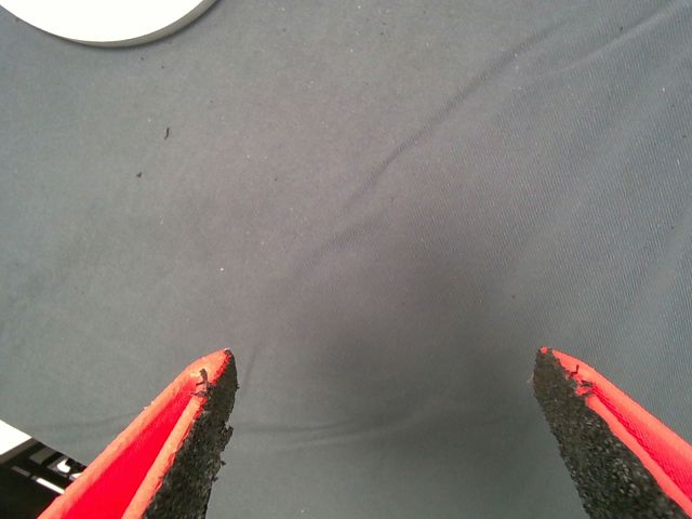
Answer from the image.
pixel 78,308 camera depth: 19.8 centimeters
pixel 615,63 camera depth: 17.0 centimeters
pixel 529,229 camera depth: 18.4 centimeters
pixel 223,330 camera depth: 19.8 centimeters
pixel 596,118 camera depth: 17.4 centimeters
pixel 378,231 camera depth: 18.6 centimeters
